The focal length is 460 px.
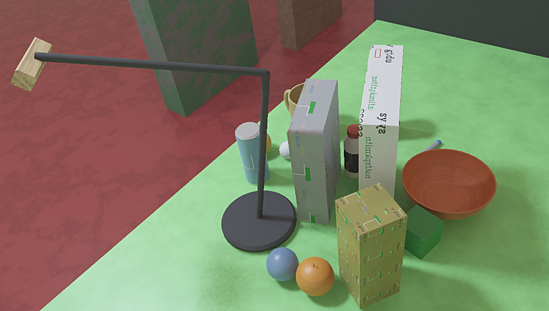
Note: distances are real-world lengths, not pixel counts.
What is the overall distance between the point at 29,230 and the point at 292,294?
4.688ft

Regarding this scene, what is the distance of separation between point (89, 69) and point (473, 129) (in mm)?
2297

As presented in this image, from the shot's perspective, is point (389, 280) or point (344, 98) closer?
point (389, 280)

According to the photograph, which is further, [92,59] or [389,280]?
[389,280]

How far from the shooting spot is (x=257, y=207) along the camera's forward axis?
2.834 ft

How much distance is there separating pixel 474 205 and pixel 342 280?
28.7 centimetres

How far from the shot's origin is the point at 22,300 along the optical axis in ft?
5.154

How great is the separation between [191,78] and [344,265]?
1.591 m

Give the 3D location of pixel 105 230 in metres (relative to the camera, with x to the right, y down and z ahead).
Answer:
(-0.644, 0.285, 1.757)

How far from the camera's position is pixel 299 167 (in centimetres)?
78.7

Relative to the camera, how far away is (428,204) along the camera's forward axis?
877mm

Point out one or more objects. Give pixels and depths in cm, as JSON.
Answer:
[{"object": "bowl", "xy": [448, 183], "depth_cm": 90.7}, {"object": "ball", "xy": [282, 264], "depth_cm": 76.5}, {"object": "block", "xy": [422, 232], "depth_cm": 77.0}, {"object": "box", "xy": [316, 149], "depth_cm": 74.8}]

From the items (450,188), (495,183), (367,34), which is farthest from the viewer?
(367,34)

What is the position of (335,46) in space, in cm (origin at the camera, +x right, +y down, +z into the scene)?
(33.6, -59.9, 252.6)

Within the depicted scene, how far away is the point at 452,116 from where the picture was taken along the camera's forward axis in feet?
3.468

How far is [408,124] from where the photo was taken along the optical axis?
105.8 cm

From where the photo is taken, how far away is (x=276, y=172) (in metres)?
0.997

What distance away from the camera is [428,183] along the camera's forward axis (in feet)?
2.992
